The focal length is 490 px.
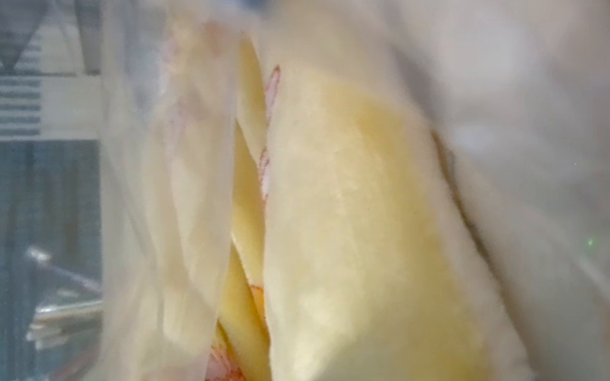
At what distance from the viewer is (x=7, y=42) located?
0.69 meters

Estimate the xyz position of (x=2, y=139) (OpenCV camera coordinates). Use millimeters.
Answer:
(-349, -62, 691)

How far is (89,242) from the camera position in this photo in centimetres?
69.3

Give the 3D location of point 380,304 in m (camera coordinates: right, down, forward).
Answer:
(0.014, 0.019, 0.087)

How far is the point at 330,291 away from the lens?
0.306 feet

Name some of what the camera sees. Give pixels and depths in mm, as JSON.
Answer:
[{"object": "blanket", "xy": [368, 260], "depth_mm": 90}]

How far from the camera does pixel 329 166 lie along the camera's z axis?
10.1 cm

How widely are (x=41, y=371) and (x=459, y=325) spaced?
2.211ft

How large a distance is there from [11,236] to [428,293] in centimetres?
68.5

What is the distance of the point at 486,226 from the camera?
0.303 feet

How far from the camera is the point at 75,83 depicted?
2.379 feet

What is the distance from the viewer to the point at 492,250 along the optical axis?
0.300ft

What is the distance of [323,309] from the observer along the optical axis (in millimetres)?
94
